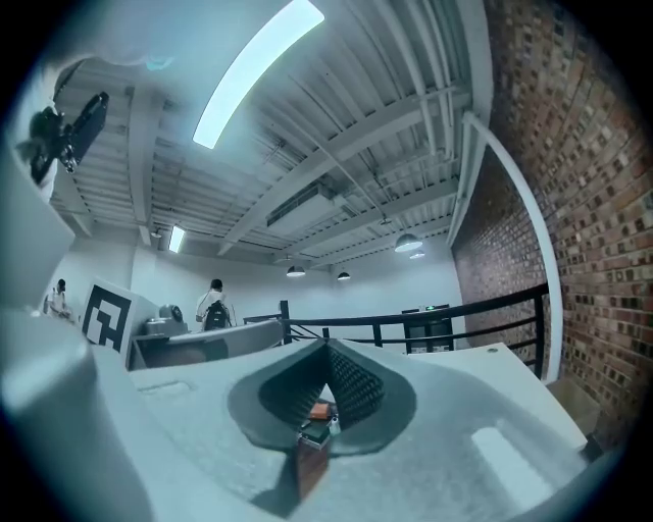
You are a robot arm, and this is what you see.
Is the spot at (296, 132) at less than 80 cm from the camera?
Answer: no
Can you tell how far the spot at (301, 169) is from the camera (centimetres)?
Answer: 183 cm
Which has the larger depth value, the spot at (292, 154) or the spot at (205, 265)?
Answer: the spot at (205, 265)
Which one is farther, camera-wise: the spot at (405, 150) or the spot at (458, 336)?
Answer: the spot at (405, 150)
